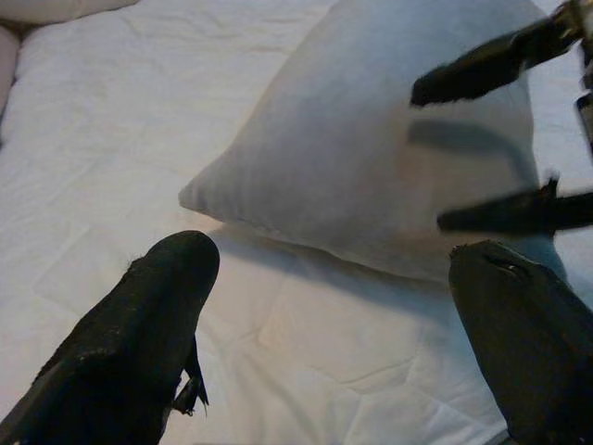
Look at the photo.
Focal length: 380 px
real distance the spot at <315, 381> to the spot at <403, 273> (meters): 0.104
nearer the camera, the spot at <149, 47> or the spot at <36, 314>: spot at <36, 314>
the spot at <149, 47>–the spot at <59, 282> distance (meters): 0.541
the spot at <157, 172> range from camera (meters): 0.459
